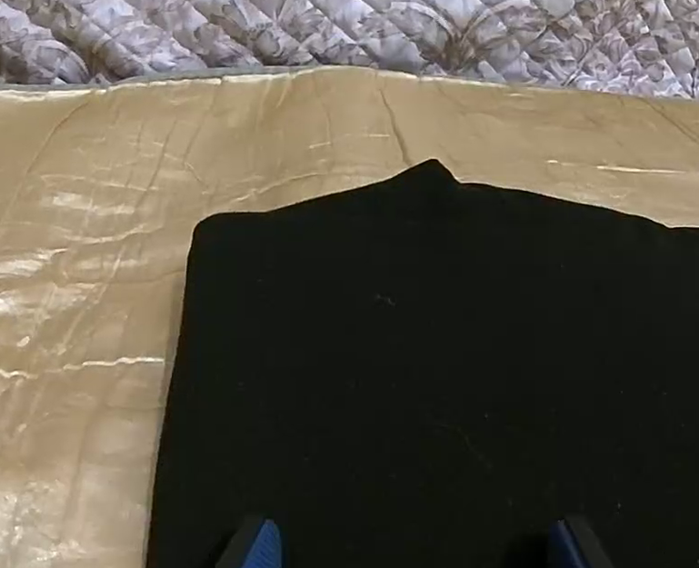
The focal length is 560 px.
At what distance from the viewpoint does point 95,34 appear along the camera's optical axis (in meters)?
0.426

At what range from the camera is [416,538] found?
4.39 inches

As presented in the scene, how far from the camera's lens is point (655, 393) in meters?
0.142

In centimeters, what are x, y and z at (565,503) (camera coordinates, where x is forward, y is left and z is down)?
(11.6, -5.0, 5.1)

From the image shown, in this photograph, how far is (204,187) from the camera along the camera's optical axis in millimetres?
298

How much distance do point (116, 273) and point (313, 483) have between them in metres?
0.152

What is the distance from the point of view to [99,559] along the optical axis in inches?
4.62

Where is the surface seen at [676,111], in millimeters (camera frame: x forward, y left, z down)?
(432, -289, -171)

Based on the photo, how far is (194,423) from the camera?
0.141 m

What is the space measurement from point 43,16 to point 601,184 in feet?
1.549

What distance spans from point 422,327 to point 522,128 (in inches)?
9.74

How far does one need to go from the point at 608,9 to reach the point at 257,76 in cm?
35.0

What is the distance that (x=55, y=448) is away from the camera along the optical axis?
14.6 cm

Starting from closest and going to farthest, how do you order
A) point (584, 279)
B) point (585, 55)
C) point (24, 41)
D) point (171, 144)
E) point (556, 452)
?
point (556, 452) < point (584, 279) < point (171, 144) < point (24, 41) < point (585, 55)

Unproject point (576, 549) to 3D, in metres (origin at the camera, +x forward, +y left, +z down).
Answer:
(0.089, -0.042, 0.049)

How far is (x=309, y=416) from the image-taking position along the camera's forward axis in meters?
0.140

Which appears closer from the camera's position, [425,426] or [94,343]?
[425,426]

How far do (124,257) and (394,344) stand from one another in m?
0.145

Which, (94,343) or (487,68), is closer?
(94,343)

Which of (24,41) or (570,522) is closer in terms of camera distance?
(570,522)

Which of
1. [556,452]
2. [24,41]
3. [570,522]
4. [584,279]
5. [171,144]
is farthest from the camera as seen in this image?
[24,41]

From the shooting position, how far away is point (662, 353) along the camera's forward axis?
155mm

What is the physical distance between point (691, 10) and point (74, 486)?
66.1 centimetres
